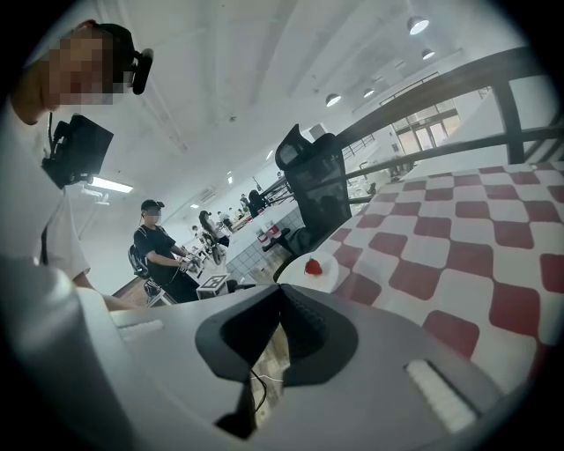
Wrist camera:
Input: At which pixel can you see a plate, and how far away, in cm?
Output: [312, 274], 30.1 cm
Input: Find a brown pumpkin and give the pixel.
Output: The camera can't see the brown pumpkin from here.
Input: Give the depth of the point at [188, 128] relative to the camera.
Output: ~266.6 cm
